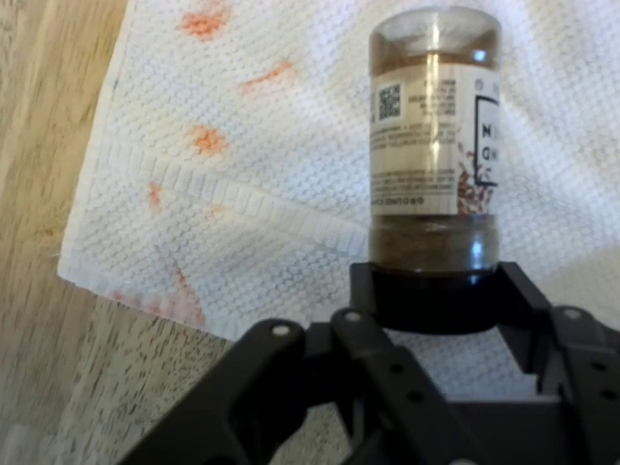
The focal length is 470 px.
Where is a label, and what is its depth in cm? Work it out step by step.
Location: (433, 146)
Edge pixels: (434, 65), (434, 214)
Apparent size = 214 - 65 = 149 px
True size ≈ 4.8 cm
Depth = focal length * true size / apparent size = 470 * 4.8 / 149 = 15.1 cm
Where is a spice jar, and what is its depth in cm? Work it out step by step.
Location: (433, 46)
Edge pixels: (371, 139), (498, 139)
Apparent size = 498 - 371 = 127 px
True size ≈ 4.4 cm
Depth = focal length * true size / apparent size = 470 * 4.4 / 127 = 16.3 cm
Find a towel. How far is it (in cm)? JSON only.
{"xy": [215, 233], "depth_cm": 22.4}
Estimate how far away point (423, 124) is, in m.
0.155
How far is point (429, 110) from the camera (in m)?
0.154
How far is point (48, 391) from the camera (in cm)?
24.0
